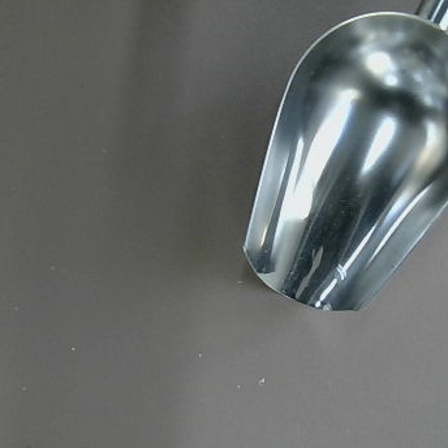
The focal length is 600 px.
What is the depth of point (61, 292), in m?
0.319
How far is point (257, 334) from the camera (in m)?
0.324
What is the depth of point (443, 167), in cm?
29.5
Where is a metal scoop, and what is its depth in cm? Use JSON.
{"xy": [379, 134], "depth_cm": 30.2}
